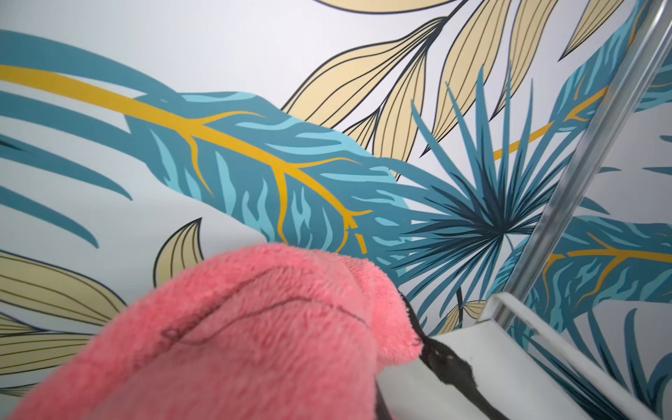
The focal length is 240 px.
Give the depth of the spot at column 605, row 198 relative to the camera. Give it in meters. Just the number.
0.42
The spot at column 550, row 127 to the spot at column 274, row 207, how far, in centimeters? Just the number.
46
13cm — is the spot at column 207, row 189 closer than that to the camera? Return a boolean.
False
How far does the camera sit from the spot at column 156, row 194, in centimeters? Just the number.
23
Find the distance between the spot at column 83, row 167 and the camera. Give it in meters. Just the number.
0.20
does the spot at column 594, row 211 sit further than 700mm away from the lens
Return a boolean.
False
